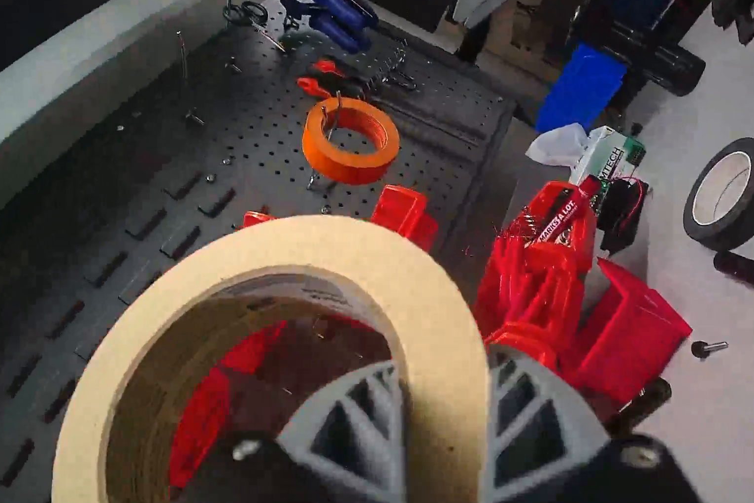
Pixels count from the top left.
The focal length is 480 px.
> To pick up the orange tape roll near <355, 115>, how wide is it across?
11.6 cm.
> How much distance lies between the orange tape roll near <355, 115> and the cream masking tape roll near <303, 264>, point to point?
51.6 cm.
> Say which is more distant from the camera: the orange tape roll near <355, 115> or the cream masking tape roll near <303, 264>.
The orange tape roll.
